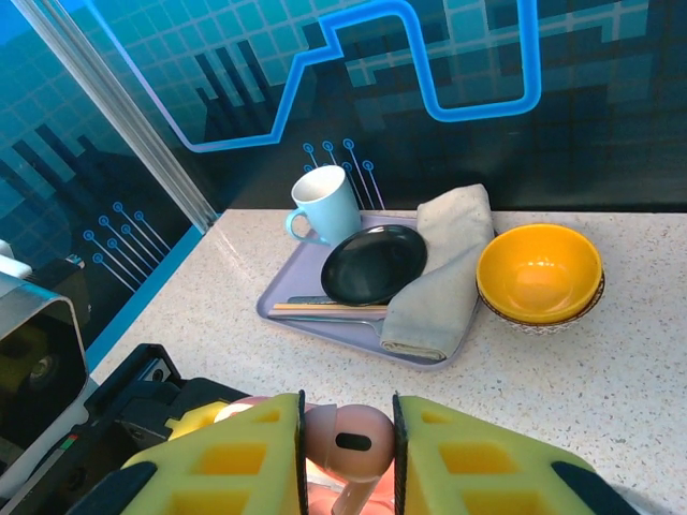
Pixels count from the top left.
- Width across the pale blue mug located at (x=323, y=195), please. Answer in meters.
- about 0.105 m
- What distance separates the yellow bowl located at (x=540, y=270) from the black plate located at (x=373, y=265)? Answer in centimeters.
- about 21.6 cm
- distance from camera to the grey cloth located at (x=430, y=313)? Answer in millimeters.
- about 462 mm
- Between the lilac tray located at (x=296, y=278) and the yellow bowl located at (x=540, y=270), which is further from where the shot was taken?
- the lilac tray
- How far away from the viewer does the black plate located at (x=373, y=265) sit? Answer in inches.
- about 22.7 in
